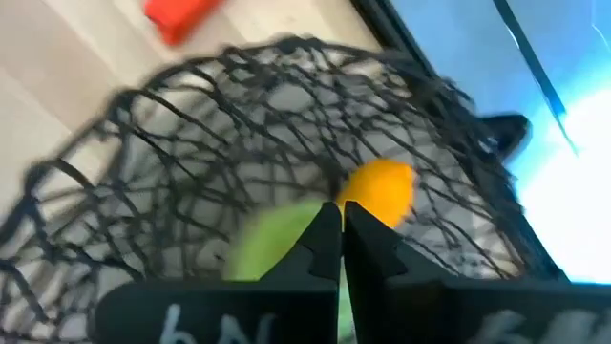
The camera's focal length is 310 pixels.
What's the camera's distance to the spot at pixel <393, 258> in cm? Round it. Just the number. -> 7
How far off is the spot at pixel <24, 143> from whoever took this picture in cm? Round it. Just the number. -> 20
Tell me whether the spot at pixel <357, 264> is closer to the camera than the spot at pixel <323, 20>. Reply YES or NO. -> YES
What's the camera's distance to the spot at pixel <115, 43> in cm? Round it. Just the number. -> 22
